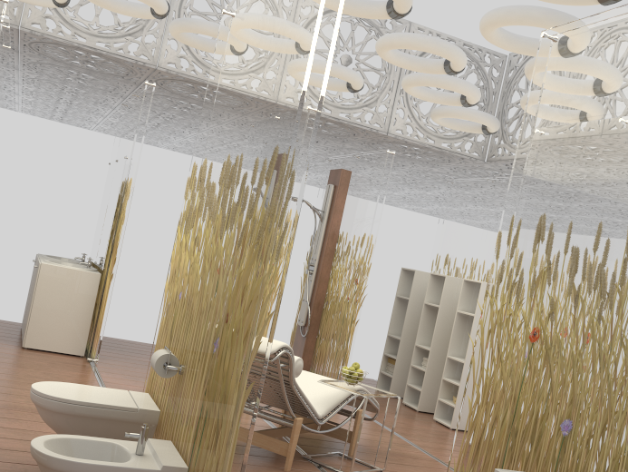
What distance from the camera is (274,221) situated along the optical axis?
289 centimetres

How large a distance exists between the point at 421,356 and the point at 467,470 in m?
5.16

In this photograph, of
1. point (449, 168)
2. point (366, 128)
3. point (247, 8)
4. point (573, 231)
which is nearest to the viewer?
point (573, 231)

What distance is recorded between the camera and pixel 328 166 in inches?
386

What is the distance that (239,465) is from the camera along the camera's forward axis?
291cm

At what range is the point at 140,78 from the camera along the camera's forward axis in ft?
27.7

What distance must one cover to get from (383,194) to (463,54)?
8.08ft

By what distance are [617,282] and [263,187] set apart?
1.39 m

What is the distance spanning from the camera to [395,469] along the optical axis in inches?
221

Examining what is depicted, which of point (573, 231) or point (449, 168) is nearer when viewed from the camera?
point (573, 231)

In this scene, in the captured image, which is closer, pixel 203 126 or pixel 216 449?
pixel 216 449

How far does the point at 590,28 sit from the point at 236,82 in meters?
1.63

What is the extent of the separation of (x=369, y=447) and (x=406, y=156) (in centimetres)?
446

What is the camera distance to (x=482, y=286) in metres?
7.76

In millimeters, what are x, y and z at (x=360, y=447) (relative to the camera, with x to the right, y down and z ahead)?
(354, 1622, 6087)

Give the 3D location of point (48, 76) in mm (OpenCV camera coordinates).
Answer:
(-3103, -1854, 9567)

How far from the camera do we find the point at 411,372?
871 cm

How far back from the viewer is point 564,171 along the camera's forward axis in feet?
11.3

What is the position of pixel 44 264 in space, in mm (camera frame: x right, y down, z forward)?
(-2439, 261, 7331)

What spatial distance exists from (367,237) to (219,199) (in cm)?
465

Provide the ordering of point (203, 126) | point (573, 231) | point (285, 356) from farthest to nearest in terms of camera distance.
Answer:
point (285, 356)
point (203, 126)
point (573, 231)

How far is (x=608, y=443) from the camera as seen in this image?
2.84 m

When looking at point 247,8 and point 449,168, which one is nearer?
point 247,8
